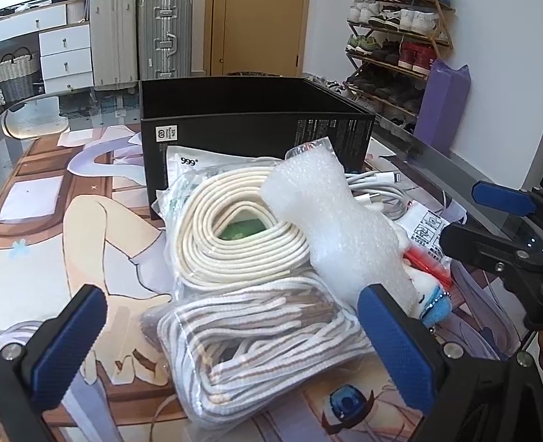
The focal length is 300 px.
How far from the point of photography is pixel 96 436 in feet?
0.28

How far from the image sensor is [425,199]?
0.28 m

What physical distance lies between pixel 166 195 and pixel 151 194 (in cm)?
3.1

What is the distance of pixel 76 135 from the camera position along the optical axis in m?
0.29

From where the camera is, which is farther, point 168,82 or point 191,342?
point 168,82

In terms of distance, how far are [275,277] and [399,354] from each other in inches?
2.93

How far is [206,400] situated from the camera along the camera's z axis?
0.09m

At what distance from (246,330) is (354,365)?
0.200 ft

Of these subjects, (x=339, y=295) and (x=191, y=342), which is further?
(x=339, y=295)

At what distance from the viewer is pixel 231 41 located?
2.15 metres

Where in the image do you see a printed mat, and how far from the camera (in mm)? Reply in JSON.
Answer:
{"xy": [30, 265], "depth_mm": 144}

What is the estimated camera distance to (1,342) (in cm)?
9.9

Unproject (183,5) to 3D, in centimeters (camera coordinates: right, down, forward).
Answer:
(-49.6, -130.1, 141.6)

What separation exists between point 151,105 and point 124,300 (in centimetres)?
18.6

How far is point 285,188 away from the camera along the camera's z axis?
13.0cm

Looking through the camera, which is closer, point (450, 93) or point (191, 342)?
point (191, 342)

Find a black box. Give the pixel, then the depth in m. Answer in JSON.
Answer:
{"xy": [255, 129], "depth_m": 0.190}

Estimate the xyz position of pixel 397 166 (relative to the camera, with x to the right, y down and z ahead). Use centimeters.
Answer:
(14.9, -6.0, 32.7)

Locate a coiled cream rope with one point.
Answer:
[235, 236]

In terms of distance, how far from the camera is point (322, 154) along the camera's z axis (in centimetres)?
14.2
